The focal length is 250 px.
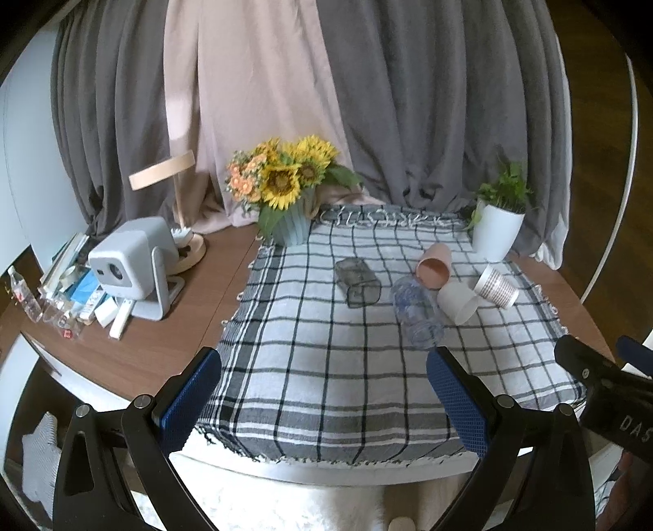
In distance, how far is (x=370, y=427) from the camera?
0.944 feet

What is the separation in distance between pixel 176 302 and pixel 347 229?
1.633 ft

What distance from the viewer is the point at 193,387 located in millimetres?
78

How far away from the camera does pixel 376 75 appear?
1.470 ft

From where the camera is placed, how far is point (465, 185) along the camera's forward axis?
67.4 cm

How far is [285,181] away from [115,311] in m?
0.504

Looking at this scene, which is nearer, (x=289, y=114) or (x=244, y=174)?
(x=244, y=174)

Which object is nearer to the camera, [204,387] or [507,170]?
[204,387]

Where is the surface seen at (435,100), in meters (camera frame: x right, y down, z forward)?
(0.298, -0.473, 0.498)

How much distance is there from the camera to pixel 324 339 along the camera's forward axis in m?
0.413

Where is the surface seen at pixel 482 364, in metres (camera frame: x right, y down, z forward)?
(0.268, 0.146, 0.343)

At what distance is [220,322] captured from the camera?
453mm

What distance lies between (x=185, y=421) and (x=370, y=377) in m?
0.320

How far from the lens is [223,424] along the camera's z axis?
0.290m

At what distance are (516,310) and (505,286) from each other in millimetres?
75

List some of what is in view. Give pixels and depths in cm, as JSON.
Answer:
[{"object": "brown wooden table", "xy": [155, 335], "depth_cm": 42.0}]

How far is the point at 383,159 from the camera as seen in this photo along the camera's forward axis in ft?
2.030

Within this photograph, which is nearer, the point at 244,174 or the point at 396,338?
the point at 396,338
